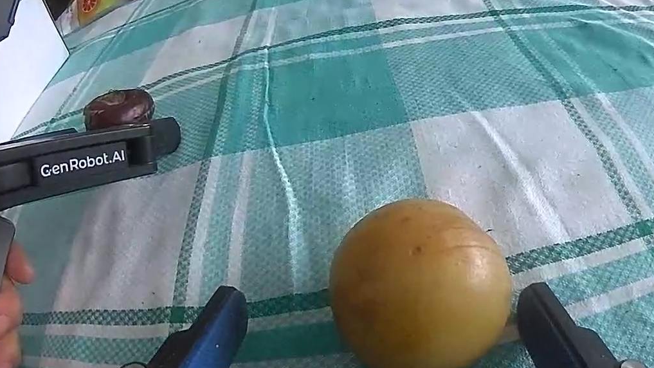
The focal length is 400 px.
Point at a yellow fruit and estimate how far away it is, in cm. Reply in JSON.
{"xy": [420, 289], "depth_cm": 8.4}
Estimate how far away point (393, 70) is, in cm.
20.9
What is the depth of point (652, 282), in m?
0.111
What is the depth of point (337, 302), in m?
0.095
